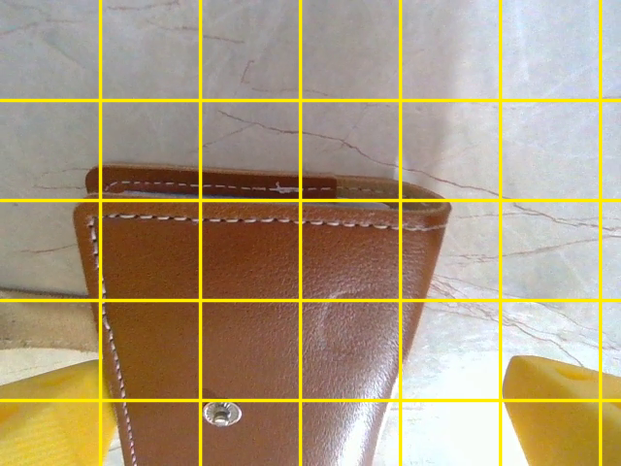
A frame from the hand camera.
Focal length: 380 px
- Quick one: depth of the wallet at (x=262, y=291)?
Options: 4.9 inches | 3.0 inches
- 3.0 inches
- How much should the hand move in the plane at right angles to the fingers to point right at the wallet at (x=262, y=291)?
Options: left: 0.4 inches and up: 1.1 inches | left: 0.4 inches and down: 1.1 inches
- left: 0.4 inches and up: 1.1 inches
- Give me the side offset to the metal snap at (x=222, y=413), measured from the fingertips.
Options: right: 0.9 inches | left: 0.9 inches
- left: 0.9 inches
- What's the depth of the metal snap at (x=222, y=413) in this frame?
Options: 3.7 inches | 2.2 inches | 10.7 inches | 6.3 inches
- 3.7 inches
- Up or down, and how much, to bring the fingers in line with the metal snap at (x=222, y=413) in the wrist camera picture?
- down: 0.3 inches
